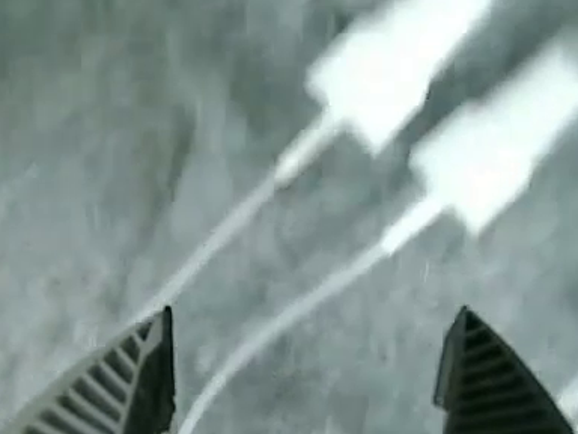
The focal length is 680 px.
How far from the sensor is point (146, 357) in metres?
0.11

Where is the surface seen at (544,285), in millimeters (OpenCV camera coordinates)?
(64, 17, 176)

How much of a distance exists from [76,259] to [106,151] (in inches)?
1.22

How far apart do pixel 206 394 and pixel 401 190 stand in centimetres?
7.8

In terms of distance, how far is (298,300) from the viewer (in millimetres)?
178

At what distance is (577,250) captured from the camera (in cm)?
17.3

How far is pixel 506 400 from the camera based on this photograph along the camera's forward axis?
0.10 metres

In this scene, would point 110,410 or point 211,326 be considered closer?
point 110,410

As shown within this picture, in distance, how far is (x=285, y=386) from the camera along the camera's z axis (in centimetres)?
18.7

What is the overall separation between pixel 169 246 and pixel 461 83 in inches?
3.16

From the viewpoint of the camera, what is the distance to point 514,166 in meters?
0.17

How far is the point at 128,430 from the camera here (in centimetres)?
9.9

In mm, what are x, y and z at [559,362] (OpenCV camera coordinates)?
(71, 39, 184)

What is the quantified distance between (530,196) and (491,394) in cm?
7.5

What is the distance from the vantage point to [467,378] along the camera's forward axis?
110 mm

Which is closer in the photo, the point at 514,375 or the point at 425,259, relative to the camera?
the point at 514,375

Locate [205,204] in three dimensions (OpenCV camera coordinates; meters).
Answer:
(-0.021, -0.003, 0.169)

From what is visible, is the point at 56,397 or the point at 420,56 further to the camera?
the point at 420,56

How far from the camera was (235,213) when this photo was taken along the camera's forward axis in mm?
170

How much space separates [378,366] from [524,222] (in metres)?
0.05
